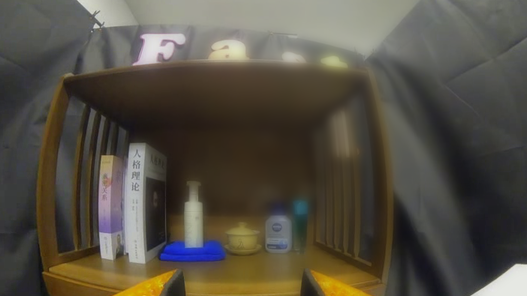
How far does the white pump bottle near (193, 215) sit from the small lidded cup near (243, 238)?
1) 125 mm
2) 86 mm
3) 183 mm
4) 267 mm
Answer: 1) 125 mm
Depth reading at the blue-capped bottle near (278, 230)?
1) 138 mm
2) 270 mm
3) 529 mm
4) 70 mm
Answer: 3) 529 mm
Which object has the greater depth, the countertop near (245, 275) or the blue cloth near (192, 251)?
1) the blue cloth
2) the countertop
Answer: 1) the blue cloth
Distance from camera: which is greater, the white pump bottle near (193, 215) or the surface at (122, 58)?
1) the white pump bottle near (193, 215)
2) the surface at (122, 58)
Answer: 2) the surface at (122, 58)
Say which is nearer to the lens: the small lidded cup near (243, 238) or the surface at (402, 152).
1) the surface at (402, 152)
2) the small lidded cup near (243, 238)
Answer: 2) the small lidded cup near (243, 238)
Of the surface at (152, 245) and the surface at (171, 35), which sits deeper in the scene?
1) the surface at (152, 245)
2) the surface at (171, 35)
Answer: 2) the surface at (171, 35)
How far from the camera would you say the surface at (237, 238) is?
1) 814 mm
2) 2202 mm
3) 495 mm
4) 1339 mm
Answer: 3) 495 mm
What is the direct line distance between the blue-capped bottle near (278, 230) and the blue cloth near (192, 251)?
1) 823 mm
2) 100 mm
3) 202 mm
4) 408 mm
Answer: 3) 202 mm
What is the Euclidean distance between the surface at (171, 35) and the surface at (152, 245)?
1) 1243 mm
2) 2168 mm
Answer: 1) 1243 mm
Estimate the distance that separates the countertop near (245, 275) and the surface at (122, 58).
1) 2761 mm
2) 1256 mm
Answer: 2) 1256 mm
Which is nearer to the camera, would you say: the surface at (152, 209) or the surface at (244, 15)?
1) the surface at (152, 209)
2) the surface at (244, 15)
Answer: 1) the surface at (152, 209)
